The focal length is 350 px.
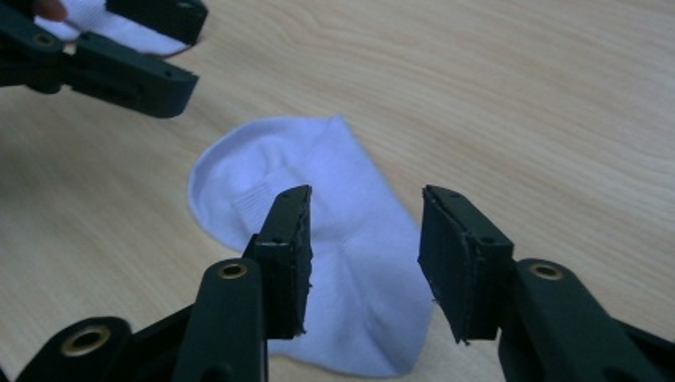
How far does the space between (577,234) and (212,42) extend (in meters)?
0.251

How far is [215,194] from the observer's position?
0.172 metres

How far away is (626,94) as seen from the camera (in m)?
0.200

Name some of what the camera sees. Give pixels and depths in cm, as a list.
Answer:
- sock [335,215]: 16.2 cm

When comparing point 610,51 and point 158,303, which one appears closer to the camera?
point 158,303

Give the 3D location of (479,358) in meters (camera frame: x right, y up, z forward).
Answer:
(0.054, -0.064, 0.131)

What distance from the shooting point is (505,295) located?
0.230 feet

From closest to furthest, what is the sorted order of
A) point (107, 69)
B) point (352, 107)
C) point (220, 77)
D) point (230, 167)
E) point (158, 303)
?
point (107, 69) → point (158, 303) → point (230, 167) → point (352, 107) → point (220, 77)

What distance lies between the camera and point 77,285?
0.154m

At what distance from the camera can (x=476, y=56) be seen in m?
0.224

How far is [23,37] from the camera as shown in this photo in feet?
0.359

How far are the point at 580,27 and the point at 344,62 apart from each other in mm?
164

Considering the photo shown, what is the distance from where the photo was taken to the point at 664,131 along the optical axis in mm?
185

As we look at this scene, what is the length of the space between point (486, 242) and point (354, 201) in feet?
0.313

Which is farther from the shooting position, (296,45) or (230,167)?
(296,45)

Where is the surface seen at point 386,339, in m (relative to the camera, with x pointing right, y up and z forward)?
(0.019, -0.058, 0.134)

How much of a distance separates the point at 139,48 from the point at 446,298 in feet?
0.849

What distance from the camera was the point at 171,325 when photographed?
2.42 inches
